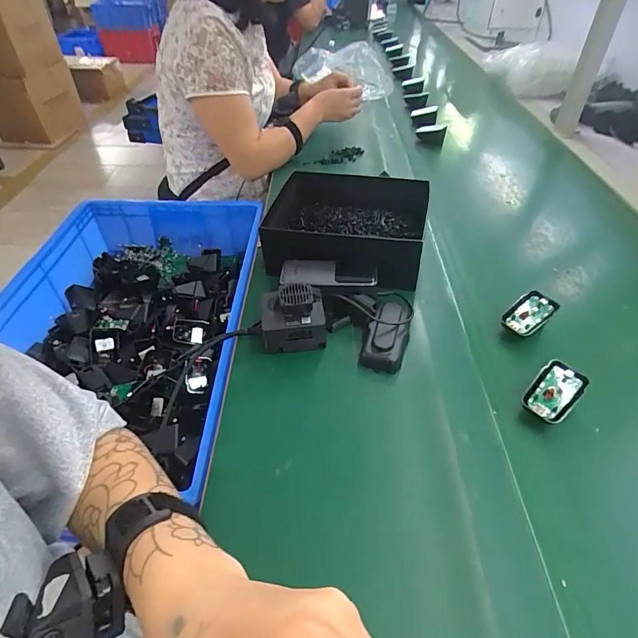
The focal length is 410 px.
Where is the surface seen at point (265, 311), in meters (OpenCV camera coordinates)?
(-0.069, -0.010, 0.527)

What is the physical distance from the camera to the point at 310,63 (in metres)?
1.405

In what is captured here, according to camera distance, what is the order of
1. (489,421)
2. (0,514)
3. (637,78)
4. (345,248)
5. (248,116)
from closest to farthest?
1. (0,514)
2. (489,421)
3. (345,248)
4. (248,116)
5. (637,78)

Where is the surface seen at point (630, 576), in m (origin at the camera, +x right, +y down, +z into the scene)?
(0.261, 0.215, 0.346)

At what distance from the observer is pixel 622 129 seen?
3.626 feet

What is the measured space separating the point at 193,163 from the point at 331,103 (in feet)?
1.148

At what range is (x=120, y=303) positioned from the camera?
2.629ft

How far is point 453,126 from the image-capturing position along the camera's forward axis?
147.1cm

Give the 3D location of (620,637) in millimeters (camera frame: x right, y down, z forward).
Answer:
(230, 243, 316)

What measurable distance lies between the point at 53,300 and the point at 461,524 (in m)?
0.783

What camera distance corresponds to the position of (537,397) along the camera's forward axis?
449mm

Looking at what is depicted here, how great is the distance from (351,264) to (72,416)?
394 millimetres

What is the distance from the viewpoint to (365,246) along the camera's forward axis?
56.4cm

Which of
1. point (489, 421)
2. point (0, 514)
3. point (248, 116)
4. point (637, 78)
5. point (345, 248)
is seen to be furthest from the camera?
point (637, 78)

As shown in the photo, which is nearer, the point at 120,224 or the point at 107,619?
the point at 107,619

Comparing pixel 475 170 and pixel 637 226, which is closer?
pixel 475 170

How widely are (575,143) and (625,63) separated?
24.3 centimetres

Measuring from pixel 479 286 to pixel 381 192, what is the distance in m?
0.608

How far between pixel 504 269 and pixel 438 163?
0.362m

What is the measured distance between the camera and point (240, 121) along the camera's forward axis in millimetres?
835

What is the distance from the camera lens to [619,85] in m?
1.144

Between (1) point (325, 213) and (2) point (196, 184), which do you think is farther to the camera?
(2) point (196, 184)

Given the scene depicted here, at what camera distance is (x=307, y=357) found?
0.509 meters
